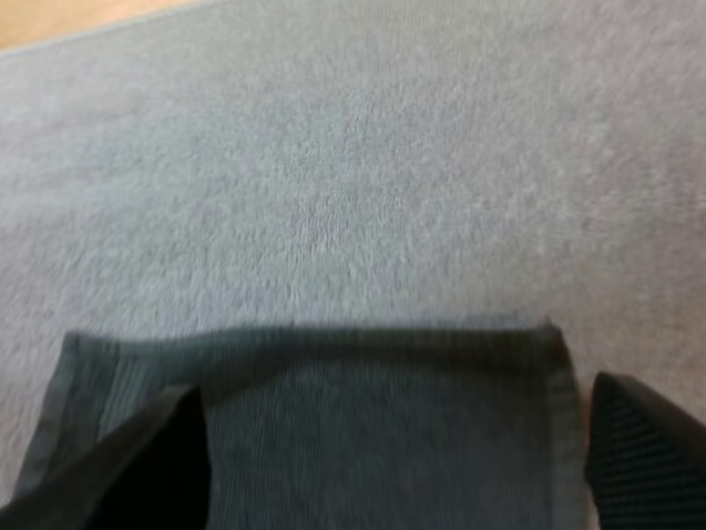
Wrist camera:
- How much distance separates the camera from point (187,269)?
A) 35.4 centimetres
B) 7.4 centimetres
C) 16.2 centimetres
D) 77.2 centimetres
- A
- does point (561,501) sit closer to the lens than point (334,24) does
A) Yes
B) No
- A
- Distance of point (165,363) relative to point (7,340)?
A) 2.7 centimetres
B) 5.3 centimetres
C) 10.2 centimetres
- C
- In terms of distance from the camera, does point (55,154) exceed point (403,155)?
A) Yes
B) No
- A
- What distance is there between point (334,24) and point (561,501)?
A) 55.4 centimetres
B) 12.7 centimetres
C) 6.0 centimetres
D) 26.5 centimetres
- D
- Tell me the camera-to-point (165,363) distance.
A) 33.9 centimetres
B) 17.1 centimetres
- A
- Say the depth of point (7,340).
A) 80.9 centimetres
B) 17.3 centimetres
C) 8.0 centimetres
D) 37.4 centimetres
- D
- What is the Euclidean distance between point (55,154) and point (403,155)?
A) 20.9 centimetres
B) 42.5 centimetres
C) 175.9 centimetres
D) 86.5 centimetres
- A
